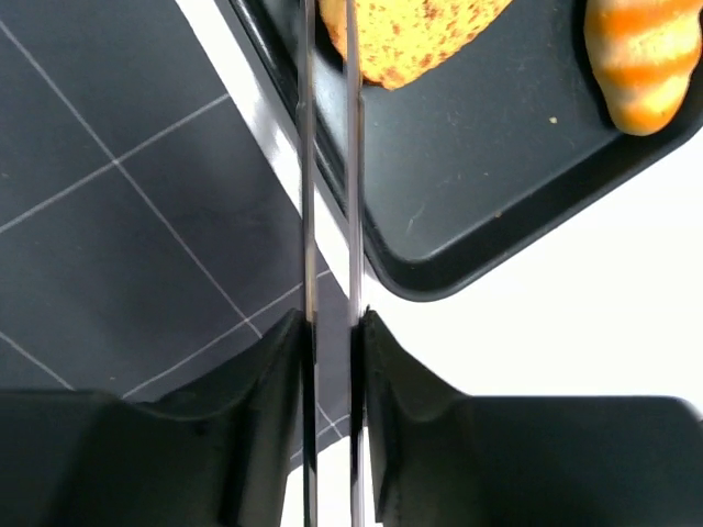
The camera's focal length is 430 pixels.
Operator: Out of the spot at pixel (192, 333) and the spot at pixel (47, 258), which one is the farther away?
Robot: The spot at pixel (192, 333) is more distant.
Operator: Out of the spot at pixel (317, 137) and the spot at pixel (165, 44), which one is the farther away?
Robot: The spot at pixel (317, 137) is more distant.
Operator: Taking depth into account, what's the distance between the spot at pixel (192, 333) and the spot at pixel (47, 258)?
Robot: Estimated: 7.3 centimetres.
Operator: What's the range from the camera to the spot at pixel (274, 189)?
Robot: The spot at pixel (274, 189) sits about 20.8 centimetres away.
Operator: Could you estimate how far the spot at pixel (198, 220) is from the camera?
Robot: I'd say 20.2 centimetres.
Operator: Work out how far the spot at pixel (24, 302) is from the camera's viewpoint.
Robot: I'd estimate 19.0 centimetres.
